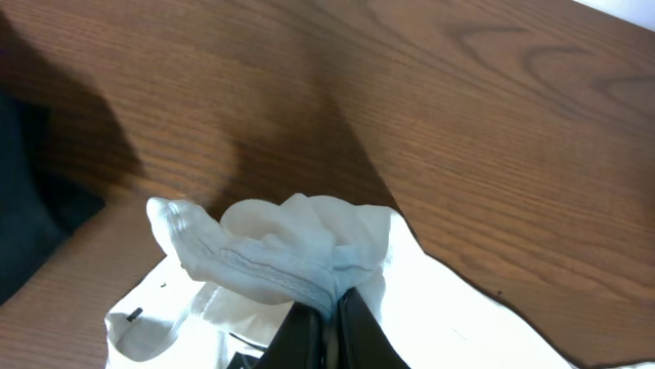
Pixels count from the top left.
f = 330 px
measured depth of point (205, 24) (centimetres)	30.9
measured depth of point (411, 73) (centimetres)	34.6
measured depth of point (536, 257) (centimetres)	34.2
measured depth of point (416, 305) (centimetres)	30.2
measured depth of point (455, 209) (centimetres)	33.2
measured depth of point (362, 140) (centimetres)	32.3
